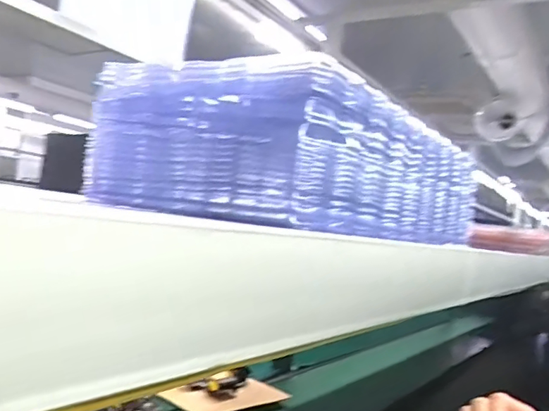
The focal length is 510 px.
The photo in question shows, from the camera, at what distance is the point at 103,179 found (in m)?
0.391

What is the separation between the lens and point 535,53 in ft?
6.971

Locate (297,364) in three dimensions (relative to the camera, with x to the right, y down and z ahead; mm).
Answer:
(70, 488, 1576)

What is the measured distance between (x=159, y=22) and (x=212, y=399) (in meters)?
0.889

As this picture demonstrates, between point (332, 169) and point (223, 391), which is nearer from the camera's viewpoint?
point (332, 169)

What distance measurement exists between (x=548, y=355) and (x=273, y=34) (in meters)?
1.154

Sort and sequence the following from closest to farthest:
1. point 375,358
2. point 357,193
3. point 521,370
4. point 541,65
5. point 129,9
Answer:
point 357,193
point 129,9
point 521,370
point 375,358
point 541,65

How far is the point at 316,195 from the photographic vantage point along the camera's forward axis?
0.301 meters

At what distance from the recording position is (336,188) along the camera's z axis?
0.323 meters

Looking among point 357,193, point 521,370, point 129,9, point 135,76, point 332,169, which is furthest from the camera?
point 521,370

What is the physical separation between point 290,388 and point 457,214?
118.4 centimetres

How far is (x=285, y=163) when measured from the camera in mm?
307

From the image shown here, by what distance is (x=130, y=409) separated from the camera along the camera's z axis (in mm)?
1031

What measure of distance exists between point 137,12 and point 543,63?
1724mm

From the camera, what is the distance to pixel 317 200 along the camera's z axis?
30.3 centimetres

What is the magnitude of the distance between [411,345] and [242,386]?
0.576 meters

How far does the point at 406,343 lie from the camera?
5.445 ft

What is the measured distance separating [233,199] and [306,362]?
133.6cm

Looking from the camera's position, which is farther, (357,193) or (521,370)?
(521,370)

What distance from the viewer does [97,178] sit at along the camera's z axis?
395mm

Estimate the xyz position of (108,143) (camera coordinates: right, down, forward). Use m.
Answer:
(-0.128, -0.048, 0.389)

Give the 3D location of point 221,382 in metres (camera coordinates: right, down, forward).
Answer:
(-0.129, 0.433, 1.248)

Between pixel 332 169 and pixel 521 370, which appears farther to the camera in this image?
pixel 521 370
